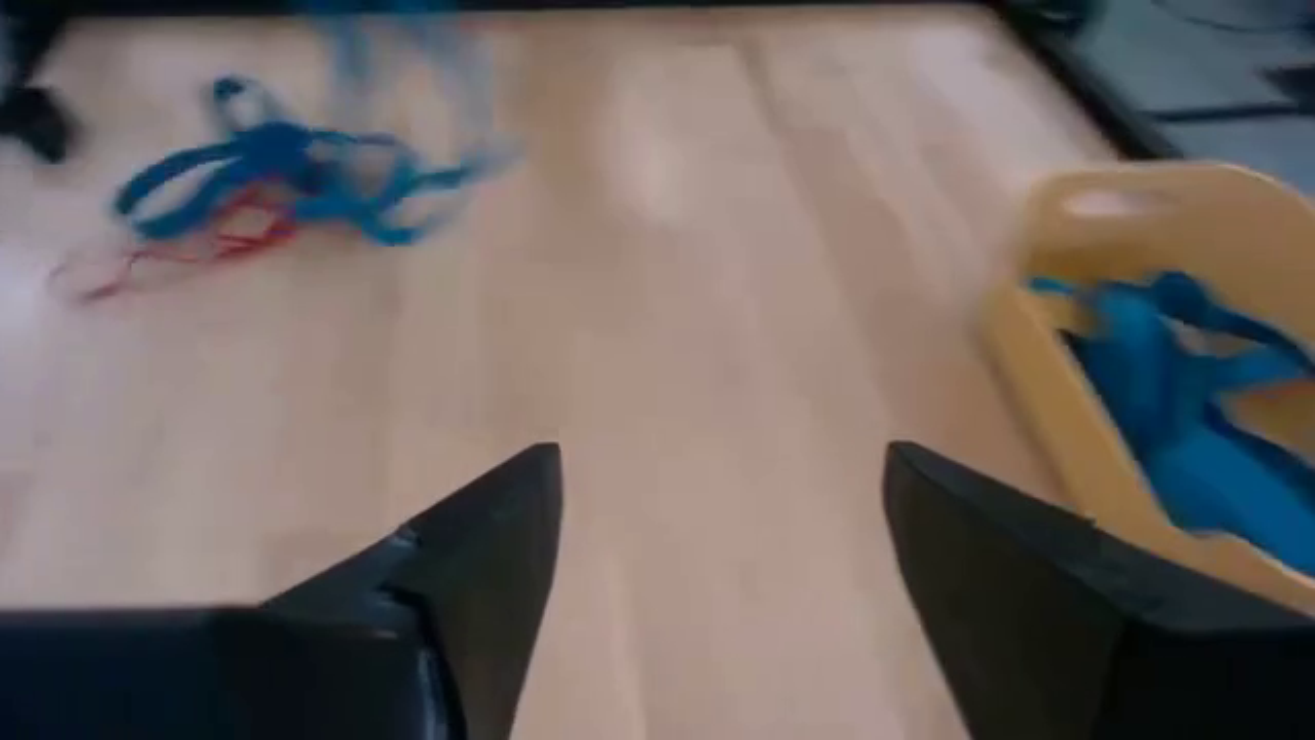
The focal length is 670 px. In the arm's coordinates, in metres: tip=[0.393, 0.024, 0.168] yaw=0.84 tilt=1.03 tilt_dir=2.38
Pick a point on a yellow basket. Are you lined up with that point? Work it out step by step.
Yellow basket: pixel (1131, 223)
Going straight down, the gripper lands at: (664, 706)
Gap right in the image: about 0.237 m
Gap up in the image: about 0.214 m
Image right, in the arm's axes = (cos(yaw), sin(yaw)) = (cos(0.84), sin(0.84)) = (0.667, 0.745)
Image up, in the arm's axes = (-sin(yaw), cos(yaw)) = (-0.745, 0.667)
Move = gap right * image right + gap up * image up = 0.237 * (0.667, 0.745) + 0.214 * (-0.745, 0.667) = (-0.001, 0.319) m
Target = tip + move = (0.393, 0.024) + (-0.001, 0.319) = (0.392, 0.343) m
Length of the move = sqrt((-0.001)^2 + 0.319^2) = 0.319 m
Lined up (within 0.02 m)? 0.319 >= 0.02, so no
